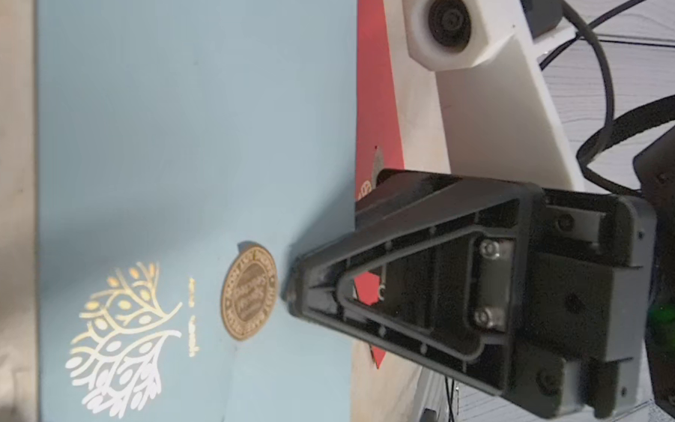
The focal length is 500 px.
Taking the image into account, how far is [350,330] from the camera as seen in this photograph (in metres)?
0.159

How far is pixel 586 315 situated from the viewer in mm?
165

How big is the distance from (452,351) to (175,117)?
110 millimetres

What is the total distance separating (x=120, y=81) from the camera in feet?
0.301

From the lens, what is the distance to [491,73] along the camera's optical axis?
18.3 cm

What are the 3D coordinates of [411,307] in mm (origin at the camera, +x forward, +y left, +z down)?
(184, -22, 29)

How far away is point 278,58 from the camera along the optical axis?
0.453 feet

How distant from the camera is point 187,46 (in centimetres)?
10.8

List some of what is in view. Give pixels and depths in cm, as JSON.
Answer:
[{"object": "gold seal", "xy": [248, 303], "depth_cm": 13.7}, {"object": "envelope", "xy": [186, 70], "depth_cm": 10.9}]

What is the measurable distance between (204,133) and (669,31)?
1.927 feet

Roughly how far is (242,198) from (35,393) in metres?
0.064

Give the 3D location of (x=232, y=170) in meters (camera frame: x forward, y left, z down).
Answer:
(0.126, 0.027, -0.010)

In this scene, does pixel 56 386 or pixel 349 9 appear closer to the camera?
pixel 56 386

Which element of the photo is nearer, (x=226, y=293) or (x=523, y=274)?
(x=226, y=293)

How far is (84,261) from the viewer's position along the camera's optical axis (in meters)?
0.089

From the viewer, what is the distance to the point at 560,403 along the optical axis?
0.168 meters

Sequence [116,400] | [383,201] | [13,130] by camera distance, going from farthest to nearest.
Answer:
[383,201]
[116,400]
[13,130]

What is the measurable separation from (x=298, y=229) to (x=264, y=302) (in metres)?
0.022
